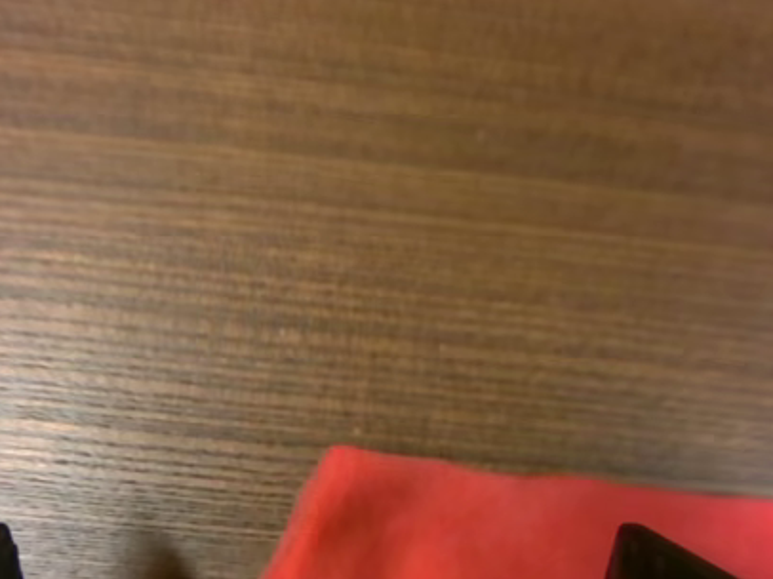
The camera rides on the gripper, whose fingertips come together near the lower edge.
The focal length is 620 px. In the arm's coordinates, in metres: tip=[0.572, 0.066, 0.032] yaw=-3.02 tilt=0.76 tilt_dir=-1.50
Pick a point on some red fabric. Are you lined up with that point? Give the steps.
Red fabric: at (435, 576)
Where the gripper would land if it went straight down: (304, 547)
Error right in the image ≈ 0.028 m
Error up in the image ≈ -0.006 m
Image right, in the arm's axes = (cos(yaw), sin(yaw)) = (cos(-3.02), sin(-3.02)) = (-0.993, -0.121)
Image up, in the arm's axes = (-sin(yaw), cos(yaw)) = (0.121, -0.993)
Move = error right × image right + error up × image up = 0.028 × (-0.993, -0.121) + (-0.006) × (0.121, -0.993) = (-0.029, 0.003) m
Target = tip + move = (0.572, 0.066) + (-0.029, 0.003) = (0.543, 0.069) m
Distance to move = √((-0.029)² + 0.003²) = 0.029 m
Lined up (within 0.02 m)? 0.029 ≥ 0.02, so no
